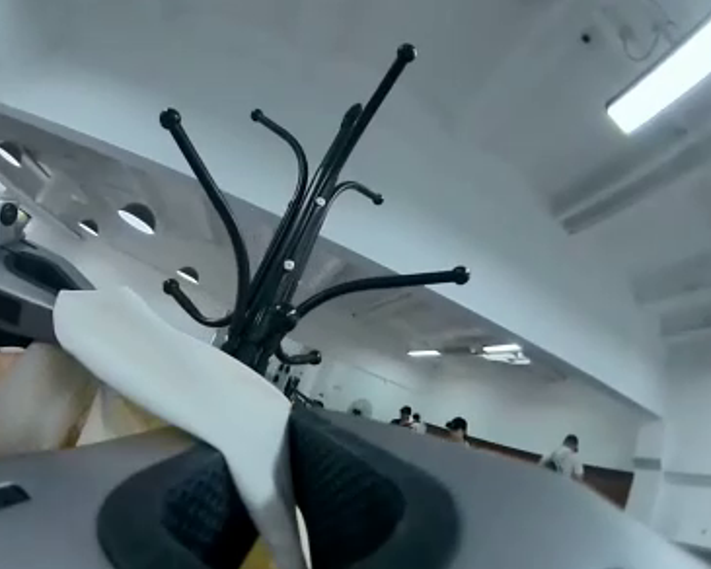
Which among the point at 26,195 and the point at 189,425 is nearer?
the point at 189,425

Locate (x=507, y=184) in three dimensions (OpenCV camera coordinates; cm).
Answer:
(142.7, -89.1, 258.2)

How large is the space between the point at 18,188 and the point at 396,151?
6235mm

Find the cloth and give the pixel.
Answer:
(178,367)

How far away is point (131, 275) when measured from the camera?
5.24 metres

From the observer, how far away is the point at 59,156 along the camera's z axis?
3.06m

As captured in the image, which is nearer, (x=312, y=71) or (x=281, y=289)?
(x=281, y=289)

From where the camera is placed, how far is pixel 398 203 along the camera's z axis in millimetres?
2074

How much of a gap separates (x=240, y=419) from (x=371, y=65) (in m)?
2.77

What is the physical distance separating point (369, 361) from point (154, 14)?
7.44 meters

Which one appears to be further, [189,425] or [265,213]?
[265,213]

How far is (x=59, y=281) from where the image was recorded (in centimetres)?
15.5

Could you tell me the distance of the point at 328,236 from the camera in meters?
1.79

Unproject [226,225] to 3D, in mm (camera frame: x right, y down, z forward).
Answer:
(-135, -63, 286)

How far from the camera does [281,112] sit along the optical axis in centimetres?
188.7

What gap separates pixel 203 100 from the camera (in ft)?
5.59

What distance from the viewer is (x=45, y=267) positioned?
14.8 cm

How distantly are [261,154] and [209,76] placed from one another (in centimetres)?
89.2
